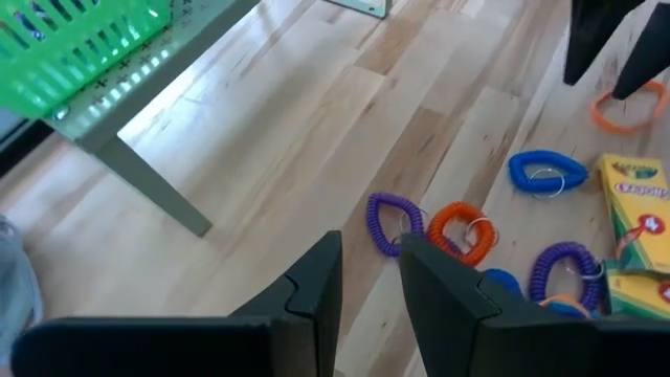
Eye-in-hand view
Operator: Looking through the camera, which side of the purple coil at 573,250 does the orange coil at 459,211 sit on, right or left?
Robot: left
Operator: Which sits closer to the frame's right border: the orange coil at 459,211 or the purple coil at 573,250?
Robot: the purple coil
Operator: Would a gripper entering from the right border of the photo reach the yellow crayon box at 633,176 sooner than one entering from the left border?
Robot: yes
